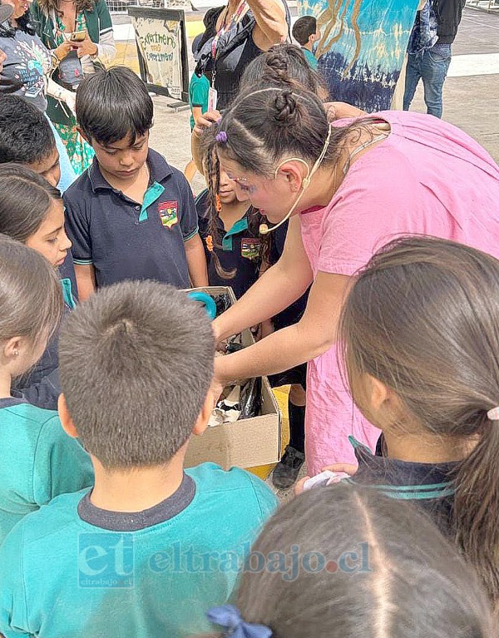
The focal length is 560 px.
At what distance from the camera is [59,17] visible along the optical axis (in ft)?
11.6

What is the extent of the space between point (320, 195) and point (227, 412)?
78 cm

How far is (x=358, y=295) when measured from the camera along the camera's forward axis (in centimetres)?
97

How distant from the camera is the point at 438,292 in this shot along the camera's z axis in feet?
2.94

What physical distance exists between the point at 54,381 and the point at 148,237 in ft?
2.58

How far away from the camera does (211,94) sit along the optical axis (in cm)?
301

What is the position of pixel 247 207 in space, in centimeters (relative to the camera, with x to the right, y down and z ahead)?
(-1, -45, 224)

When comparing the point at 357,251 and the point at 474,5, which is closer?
the point at 357,251

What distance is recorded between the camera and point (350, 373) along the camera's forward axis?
1035 mm

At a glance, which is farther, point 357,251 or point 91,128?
point 91,128

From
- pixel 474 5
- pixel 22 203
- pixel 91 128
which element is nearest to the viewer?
pixel 22 203

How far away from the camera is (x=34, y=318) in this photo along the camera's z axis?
1.25 meters

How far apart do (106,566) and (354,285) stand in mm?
623

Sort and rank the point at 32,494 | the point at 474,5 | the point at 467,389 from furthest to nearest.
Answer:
the point at 474,5 → the point at 32,494 → the point at 467,389

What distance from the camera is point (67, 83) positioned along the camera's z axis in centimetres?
358

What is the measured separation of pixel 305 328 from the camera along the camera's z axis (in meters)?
1.49

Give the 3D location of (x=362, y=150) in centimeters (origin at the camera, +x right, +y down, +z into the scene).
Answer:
(29, -43, 144)

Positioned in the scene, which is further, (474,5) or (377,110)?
(474,5)

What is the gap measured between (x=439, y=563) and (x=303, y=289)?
124 centimetres

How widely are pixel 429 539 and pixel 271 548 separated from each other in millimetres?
192

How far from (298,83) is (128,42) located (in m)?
10.2

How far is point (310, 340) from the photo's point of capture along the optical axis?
149 cm

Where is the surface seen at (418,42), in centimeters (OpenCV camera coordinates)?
(149, -243, 490)
